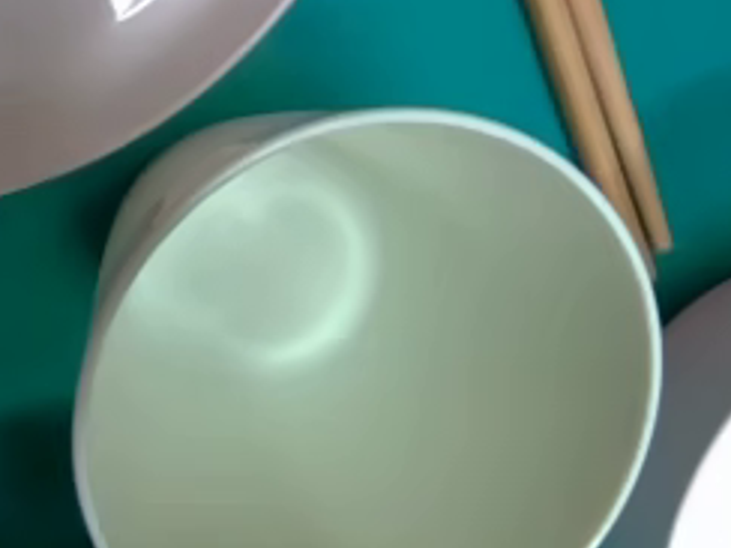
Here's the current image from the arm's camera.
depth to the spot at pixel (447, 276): 16.9 centimeters.
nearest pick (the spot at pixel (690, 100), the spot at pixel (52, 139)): The spot at pixel (52, 139).
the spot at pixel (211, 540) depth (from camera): 14.1 centimeters.
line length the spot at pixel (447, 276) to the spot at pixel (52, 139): 7.4 centimeters.
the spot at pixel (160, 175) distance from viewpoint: 16.5 centimeters.
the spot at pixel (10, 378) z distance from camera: 19.2 centimeters.
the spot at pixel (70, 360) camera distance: 19.5 centimeters.
